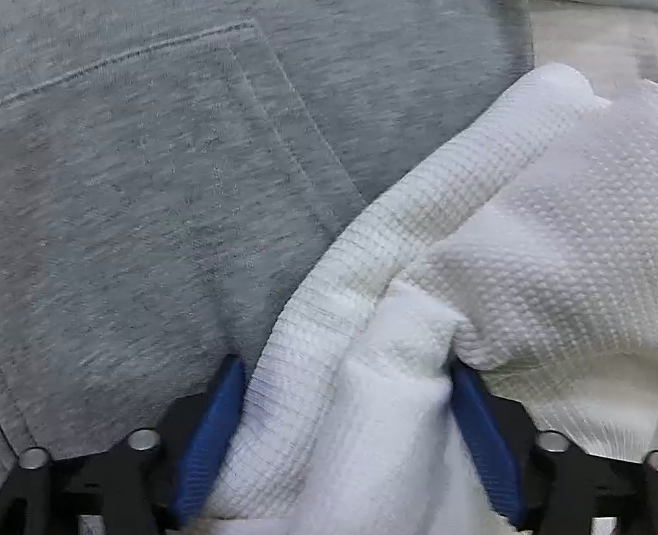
**The spot at (146, 130): more than 5.5 cm from the lens or not?**
yep

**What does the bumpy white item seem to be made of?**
Textured woven or knitted fabric

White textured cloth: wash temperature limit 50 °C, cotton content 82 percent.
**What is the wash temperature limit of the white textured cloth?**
The white textured cloth's wash temperature limit is 50 °C.

**From this vantage point, how far off is the folded white knit garment @ (544, 257) in cm? Digits only.**
8.9

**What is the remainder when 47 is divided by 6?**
The remainder is 5.

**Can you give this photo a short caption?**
Gripper over white and grey fabric

**Depth of the grey hoodie @ (120, 133) from the viewer in cm? Digits only.**
10.2

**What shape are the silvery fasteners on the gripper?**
Round

